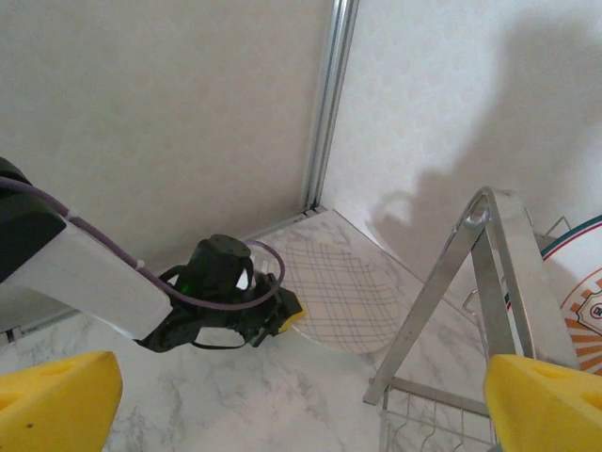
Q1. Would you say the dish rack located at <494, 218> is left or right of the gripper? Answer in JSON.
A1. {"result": "right"}

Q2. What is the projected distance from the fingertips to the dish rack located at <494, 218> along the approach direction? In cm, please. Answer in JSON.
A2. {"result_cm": 15.5}

